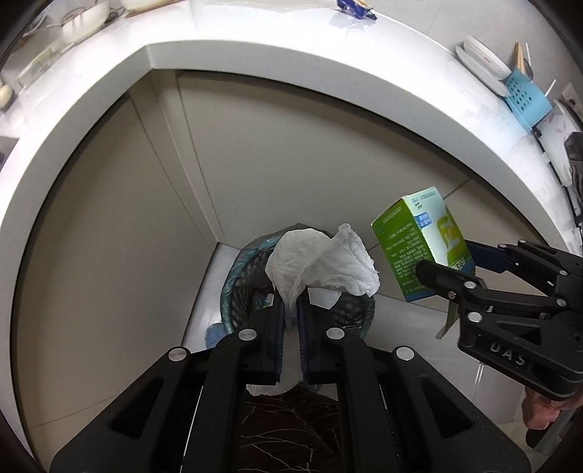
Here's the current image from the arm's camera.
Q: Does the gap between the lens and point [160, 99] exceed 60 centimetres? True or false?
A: false
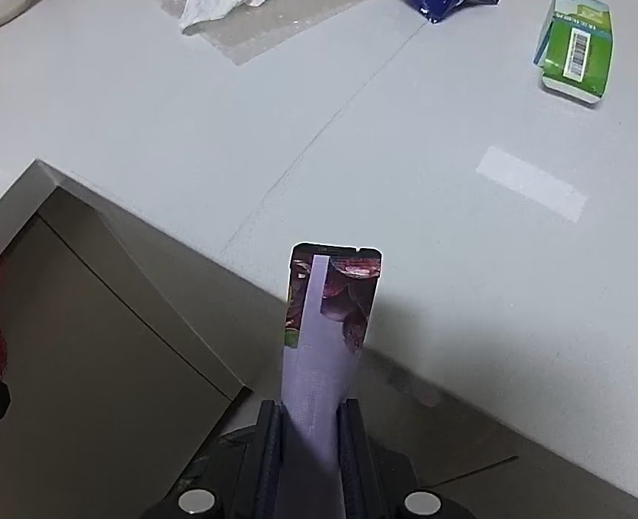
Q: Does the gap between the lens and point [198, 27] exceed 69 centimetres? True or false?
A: false
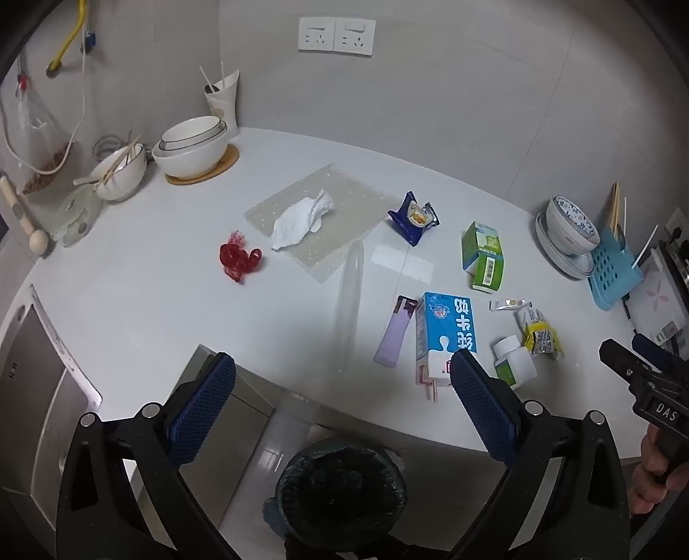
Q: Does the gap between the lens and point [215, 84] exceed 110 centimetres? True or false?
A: false
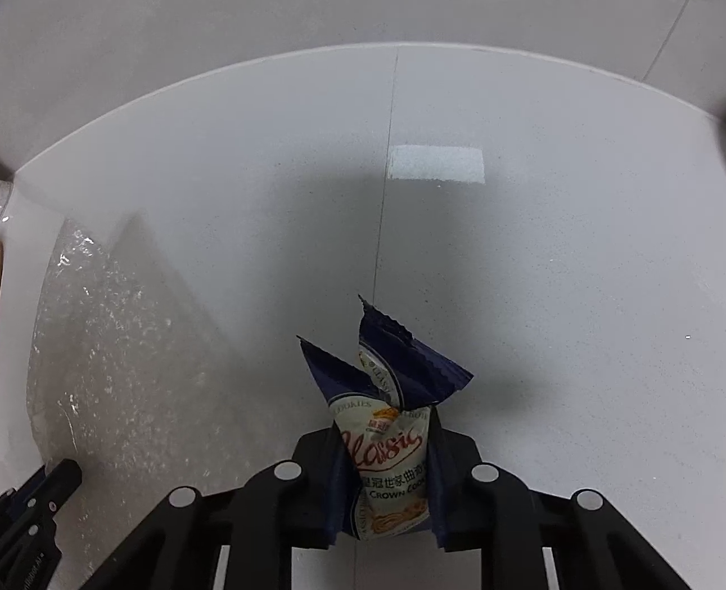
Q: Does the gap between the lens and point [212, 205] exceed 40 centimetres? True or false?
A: false
